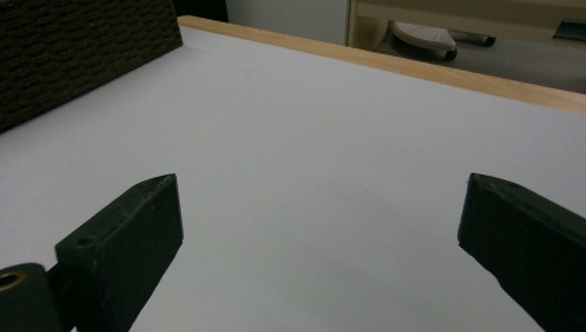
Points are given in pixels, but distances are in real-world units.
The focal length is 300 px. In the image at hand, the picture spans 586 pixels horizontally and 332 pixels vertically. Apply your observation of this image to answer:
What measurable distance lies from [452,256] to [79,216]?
30.7 cm

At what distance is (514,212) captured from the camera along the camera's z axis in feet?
0.241

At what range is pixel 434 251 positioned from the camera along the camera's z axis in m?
0.221

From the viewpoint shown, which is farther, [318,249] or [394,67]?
[394,67]

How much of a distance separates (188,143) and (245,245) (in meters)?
0.150

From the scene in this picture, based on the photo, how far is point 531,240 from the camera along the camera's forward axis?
2.75 inches

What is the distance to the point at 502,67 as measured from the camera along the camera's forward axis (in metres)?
1.611

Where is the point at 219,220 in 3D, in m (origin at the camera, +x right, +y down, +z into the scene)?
(-0.061, 0.046, 0.251)

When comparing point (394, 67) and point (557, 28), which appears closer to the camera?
point (394, 67)

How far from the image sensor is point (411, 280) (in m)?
0.206

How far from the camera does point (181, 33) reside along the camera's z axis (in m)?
0.562

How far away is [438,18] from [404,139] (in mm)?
1217

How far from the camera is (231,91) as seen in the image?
40.0 centimetres

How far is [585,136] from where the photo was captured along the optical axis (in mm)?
303

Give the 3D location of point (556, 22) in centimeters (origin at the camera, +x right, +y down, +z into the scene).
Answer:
(94.6, -51.2, 107.3)

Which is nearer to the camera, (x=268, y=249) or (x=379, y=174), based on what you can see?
(x=268, y=249)

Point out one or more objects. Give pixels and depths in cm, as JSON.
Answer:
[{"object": "basket", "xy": [71, 57], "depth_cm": 38.5}]

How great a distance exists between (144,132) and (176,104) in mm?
61
